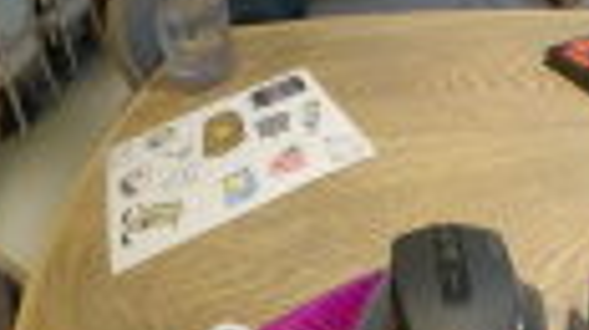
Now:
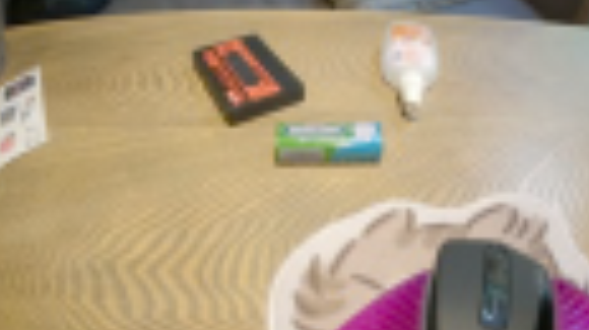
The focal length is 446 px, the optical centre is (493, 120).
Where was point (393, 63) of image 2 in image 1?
out of view
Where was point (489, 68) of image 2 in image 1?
out of view
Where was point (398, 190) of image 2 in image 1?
out of view
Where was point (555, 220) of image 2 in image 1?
out of view
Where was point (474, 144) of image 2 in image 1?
out of view
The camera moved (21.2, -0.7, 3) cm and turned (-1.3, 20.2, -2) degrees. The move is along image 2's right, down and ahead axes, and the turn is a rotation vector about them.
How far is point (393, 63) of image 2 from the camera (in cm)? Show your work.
In image 1: out of view, so can't triangulate
Depth by eye: about 44.0 cm
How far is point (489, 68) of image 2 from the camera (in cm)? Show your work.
In image 1: out of view, so can't triangulate
Depth by eye: about 52.6 cm
